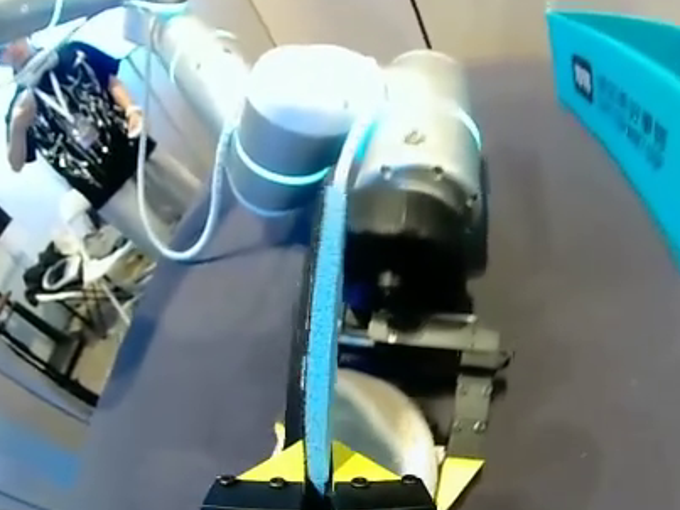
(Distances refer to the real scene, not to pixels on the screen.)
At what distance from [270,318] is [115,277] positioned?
2216mm

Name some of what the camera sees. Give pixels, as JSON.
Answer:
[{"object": "insole", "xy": [323, 304]}]

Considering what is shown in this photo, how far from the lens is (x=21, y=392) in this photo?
0.440 metres

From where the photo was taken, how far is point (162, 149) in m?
1.304

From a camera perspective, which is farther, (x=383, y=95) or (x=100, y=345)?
(x=100, y=345)

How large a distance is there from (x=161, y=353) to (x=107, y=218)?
114.4cm

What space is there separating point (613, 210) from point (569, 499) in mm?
263

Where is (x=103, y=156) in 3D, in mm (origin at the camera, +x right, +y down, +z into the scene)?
(-867, -409, 1088)

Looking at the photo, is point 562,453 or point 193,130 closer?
point 562,453

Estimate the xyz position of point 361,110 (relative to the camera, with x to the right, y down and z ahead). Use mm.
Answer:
(18, -117, 270)

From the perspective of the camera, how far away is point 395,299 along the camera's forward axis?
190mm

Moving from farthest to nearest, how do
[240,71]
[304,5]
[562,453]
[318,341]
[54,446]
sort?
[304,5] → [54,446] → [240,71] → [562,453] → [318,341]

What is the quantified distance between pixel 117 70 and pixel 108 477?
156.8cm

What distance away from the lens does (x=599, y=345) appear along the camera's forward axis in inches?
7.87

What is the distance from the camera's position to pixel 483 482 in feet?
0.565

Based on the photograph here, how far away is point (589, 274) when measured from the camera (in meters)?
0.240

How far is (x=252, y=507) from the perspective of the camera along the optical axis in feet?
0.220

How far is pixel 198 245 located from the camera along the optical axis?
1.397ft
